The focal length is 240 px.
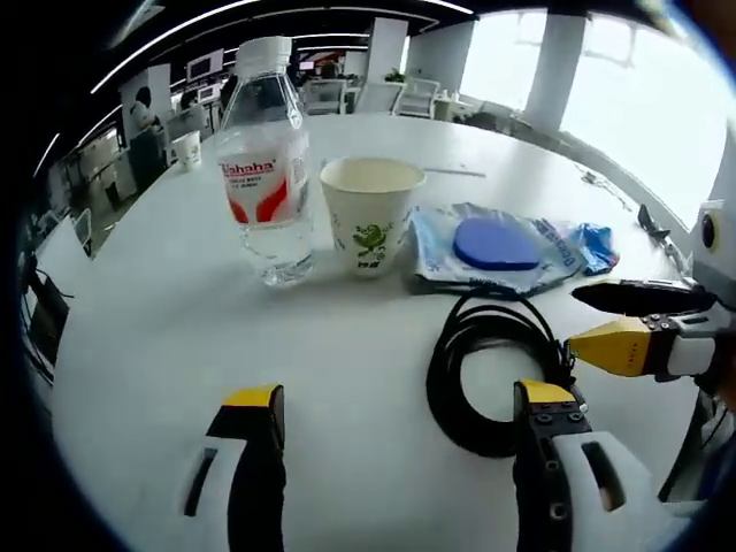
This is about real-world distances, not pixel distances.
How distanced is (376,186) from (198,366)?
0.631ft

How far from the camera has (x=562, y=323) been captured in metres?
0.187

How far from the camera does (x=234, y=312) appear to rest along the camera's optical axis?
0.525ft

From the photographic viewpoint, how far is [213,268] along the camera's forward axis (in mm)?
186

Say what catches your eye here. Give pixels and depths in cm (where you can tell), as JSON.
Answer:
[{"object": "round white desk", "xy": [150, 345]}, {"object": "coiled black cable", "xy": [489, 370]}, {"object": "red-and-white label", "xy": [263, 173], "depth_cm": 10.9}]

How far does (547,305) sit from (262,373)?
0.812 feet

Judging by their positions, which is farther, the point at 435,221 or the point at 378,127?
the point at 378,127

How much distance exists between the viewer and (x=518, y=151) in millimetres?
687

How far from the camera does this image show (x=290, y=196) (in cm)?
12.8

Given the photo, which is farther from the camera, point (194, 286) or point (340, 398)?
point (194, 286)

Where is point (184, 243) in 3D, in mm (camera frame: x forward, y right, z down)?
(205, -241, -47)

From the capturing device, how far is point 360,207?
142 mm

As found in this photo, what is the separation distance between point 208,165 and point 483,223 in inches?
21.54

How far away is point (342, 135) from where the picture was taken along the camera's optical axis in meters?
0.502

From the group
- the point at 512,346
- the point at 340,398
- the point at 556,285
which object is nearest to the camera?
the point at 340,398

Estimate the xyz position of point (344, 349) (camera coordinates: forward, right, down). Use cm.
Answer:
(15.4, -3.0, 4.3)

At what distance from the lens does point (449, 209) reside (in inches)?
10.43
